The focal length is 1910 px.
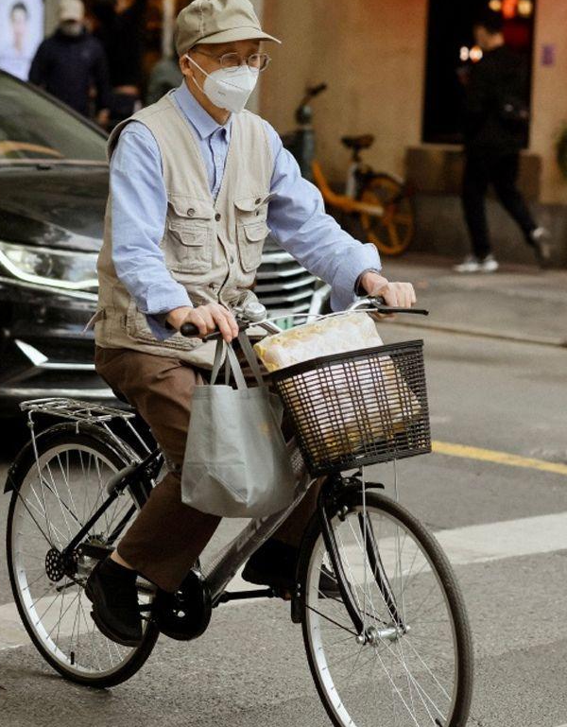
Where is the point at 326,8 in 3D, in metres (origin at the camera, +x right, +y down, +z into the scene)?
(0.42, -3.45, 18.60)

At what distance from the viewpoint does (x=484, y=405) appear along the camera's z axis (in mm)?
10371

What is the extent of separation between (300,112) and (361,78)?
8.73 ft

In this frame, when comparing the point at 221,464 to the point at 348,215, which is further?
the point at 348,215

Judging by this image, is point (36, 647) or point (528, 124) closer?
point (36, 647)

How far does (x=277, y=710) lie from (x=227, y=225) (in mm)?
1318

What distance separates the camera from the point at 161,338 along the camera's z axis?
478 cm

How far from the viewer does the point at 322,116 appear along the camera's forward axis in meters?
18.7

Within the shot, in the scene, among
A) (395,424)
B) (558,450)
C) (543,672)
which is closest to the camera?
(395,424)

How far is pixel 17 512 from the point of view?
5.54 meters

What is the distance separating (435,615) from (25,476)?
1.48m

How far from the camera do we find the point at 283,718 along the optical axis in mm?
5092

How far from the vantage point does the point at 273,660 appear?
5.63 metres

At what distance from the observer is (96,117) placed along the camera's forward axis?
1584 centimetres

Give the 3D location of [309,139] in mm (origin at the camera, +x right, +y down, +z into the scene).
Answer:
(206, -1777, 15160)

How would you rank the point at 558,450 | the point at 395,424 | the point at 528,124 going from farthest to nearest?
1. the point at 528,124
2. the point at 558,450
3. the point at 395,424

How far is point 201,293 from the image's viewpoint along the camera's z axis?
16.0 ft

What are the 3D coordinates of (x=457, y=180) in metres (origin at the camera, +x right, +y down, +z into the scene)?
(1.61, -1.69, 17.64)

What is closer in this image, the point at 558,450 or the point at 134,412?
the point at 134,412

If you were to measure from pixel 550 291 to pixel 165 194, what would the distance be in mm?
10709

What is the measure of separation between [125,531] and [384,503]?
875 mm

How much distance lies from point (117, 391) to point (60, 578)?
2.30 feet

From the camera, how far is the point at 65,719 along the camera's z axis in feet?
16.6
